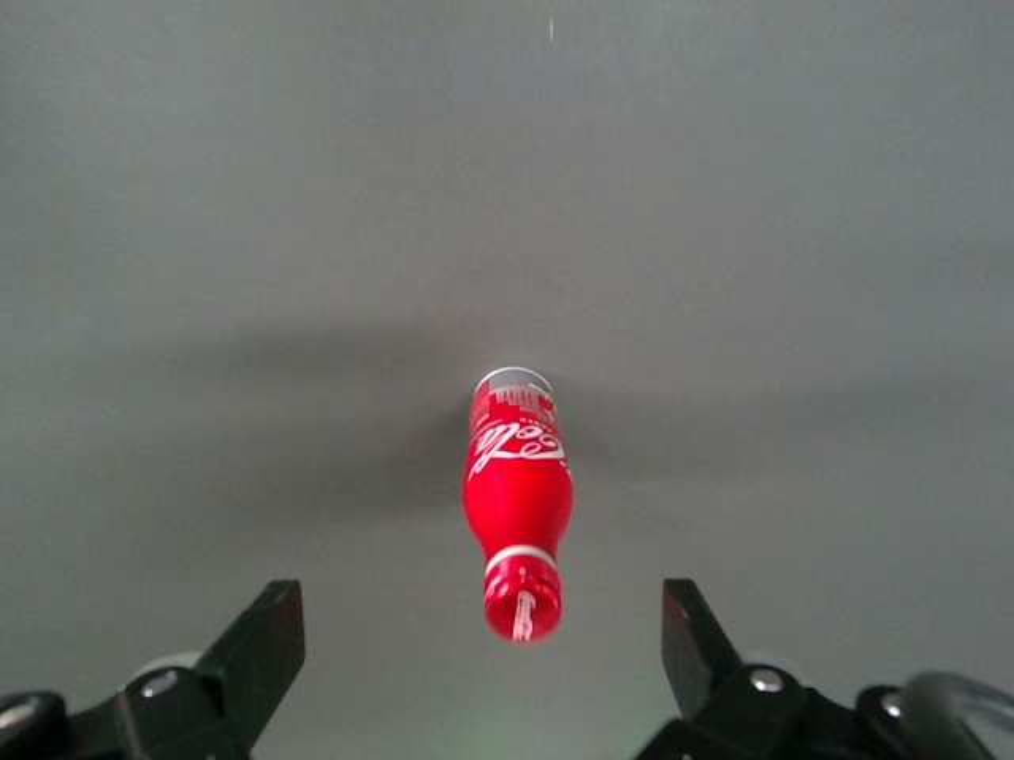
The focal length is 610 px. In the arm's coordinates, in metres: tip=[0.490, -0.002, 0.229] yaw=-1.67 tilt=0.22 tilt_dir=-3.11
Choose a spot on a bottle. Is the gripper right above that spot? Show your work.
Bottle: pixel (515, 490)
Spot straight below the gripper: (486, 342)
Error right in the picture ≈ 0.012 m
Error up in the picture ≈ -0.019 m
Picture right, in the arm's axes = (cos(yaw), sin(yaw)) = (cos(-1.67), sin(-1.67)) = (-0.099, -0.995)
Picture up, in the arm's axes = (-sin(yaw), cos(yaw)) = (0.995, -0.099)
Move = error right * picture right + error up * picture up = 0.012 * (-0.099, -0.995) + (-0.019) * (0.995, -0.099) = (-0.020, -0.010) m
New position = tip + move = (0.490, -0.002) + (-0.020, -0.010) = (0.470, -0.012) m
Distance to move = sqrt((-0.020)^2 + (-0.010)^2) = 0.022 m
Lined up (within 0.02 m)? 0.022 >= 0.02, so no
